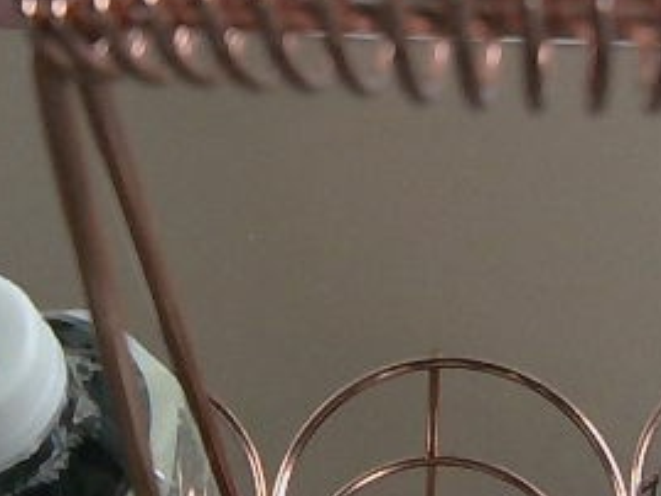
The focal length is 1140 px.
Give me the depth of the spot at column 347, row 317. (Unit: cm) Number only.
44.7
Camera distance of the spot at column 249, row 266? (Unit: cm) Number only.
46.4
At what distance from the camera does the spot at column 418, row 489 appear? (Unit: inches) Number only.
15.9
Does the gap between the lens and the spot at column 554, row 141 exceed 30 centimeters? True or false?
true
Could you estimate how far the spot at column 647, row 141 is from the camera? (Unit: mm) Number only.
495
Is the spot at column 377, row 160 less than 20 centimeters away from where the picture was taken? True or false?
false
